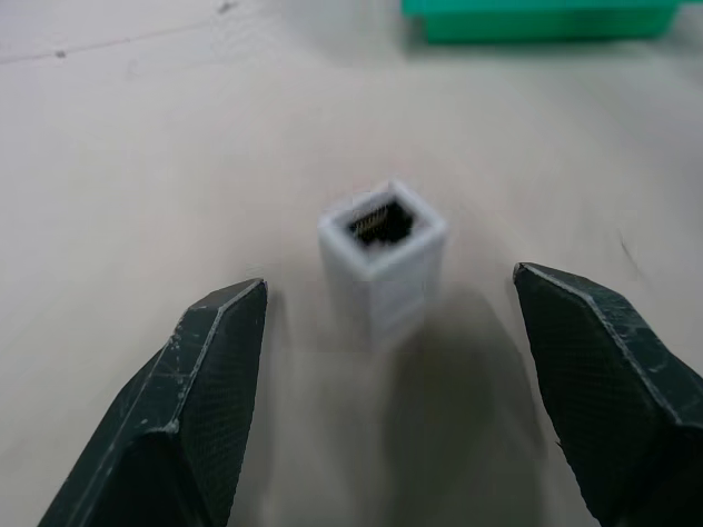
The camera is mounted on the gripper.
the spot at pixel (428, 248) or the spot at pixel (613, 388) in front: spot at pixel (613, 388)
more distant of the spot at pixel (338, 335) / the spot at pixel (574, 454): spot at pixel (338, 335)
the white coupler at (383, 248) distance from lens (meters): 0.092
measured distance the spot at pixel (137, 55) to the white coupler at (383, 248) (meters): 0.170
